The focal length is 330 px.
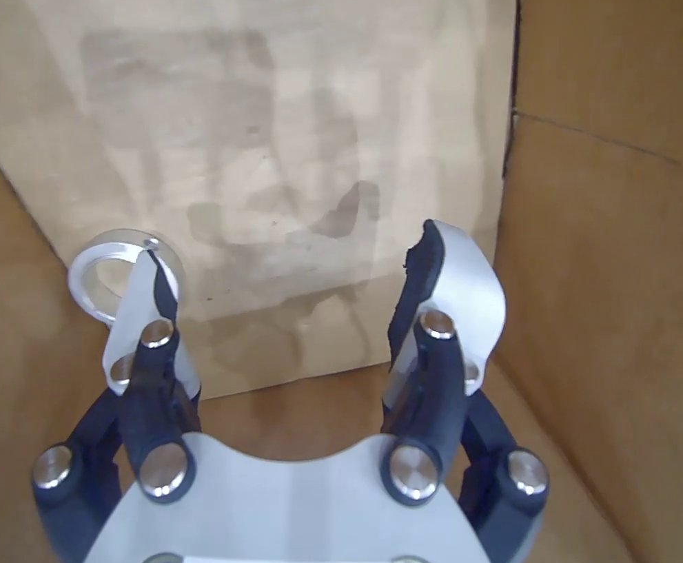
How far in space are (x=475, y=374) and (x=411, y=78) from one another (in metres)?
0.110

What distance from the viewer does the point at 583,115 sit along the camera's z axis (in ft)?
0.369

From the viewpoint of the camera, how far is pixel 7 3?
3.13 inches

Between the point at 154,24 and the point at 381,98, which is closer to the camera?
the point at 154,24

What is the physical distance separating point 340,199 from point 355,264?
0.038m

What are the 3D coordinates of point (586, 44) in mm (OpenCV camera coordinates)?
(79, -75, 101)

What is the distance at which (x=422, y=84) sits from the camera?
0.127m

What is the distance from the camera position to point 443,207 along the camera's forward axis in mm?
164

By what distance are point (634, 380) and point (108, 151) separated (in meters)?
0.214

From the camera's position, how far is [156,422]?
68 millimetres

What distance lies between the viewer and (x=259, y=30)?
103 millimetres

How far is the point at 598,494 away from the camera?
15.6 cm

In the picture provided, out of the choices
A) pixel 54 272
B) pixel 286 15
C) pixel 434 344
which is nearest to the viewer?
pixel 434 344

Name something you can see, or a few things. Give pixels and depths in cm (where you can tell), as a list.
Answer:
- bare box floor (287, 65): 11.2 cm
- clear ring-shaped tape roll (104, 280)

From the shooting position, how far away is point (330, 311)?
7.45 inches

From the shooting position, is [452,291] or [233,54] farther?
[233,54]

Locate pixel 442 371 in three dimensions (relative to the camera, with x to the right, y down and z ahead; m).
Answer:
(0.021, 0.019, 0.075)
